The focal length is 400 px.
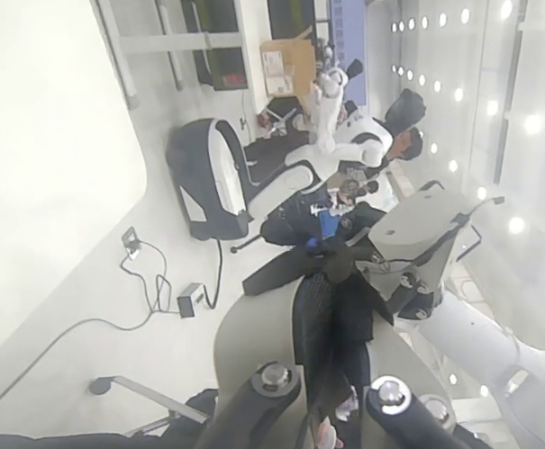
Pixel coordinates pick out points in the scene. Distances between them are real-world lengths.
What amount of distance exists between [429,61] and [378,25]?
37.11 inches

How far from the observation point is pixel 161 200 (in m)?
2.284

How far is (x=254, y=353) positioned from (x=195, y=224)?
2.525m

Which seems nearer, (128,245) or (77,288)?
(77,288)

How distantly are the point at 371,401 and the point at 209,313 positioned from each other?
8.999 feet

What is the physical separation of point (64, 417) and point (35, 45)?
1262 millimetres

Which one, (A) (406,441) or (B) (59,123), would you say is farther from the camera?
(B) (59,123)

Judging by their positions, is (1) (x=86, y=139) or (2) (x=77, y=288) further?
(2) (x=77, y=288)

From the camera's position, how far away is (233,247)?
3.302 m

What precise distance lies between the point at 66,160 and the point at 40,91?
0.064 metres

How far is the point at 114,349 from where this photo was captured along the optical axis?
1.669m

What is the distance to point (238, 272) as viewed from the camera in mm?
3481

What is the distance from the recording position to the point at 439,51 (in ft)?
20.847

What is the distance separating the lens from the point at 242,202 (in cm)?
264.7

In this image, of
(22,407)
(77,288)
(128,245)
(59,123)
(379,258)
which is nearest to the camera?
(379,258)

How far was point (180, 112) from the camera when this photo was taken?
2703 mm

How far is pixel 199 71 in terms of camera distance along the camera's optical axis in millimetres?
3093

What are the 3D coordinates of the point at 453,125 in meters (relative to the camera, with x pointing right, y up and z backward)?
(2.939, 1.534, -6.337)

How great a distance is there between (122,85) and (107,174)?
64.69 inches

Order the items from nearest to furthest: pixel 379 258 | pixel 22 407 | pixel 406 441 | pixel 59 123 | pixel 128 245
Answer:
pixel 406 441 → pixel 379 258 → pixel 59 123 → pixel 22 407 → pixel 128 245

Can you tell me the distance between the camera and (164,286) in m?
2.152

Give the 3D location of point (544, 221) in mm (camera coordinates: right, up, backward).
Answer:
(3485, 33, -4661)

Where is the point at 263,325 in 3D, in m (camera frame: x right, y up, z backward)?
(-0.002, -0.030, -0.116)
